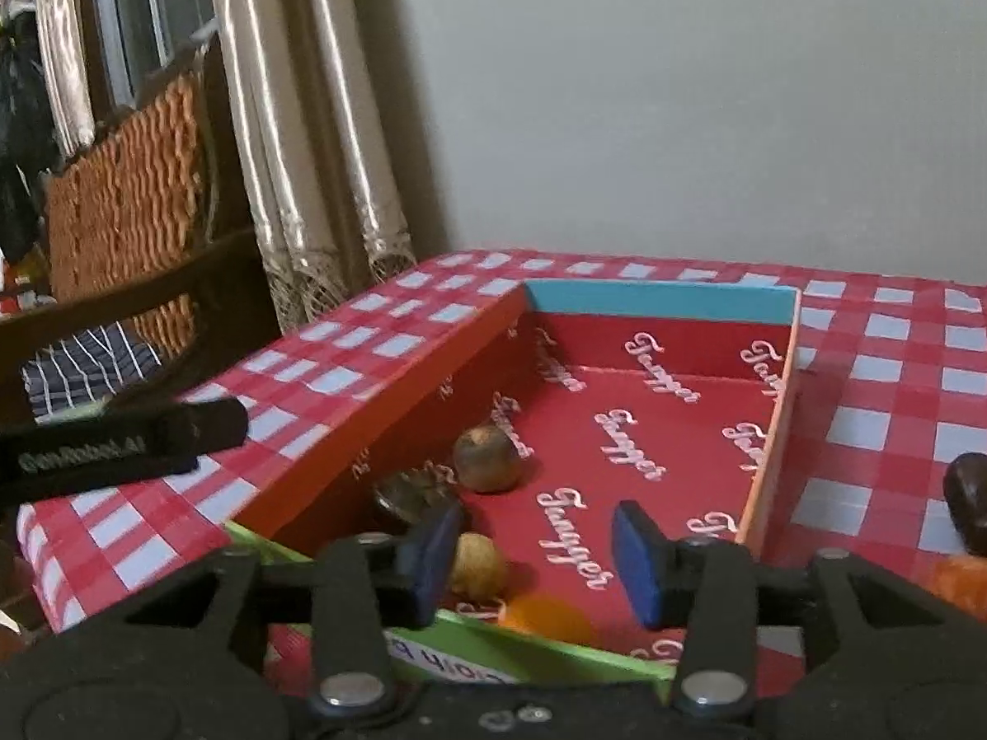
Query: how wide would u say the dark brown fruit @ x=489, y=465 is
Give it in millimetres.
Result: I'd put it at 29 millimetres.
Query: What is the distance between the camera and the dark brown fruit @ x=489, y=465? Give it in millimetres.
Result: It's roughly 274 millimetres from the lens.
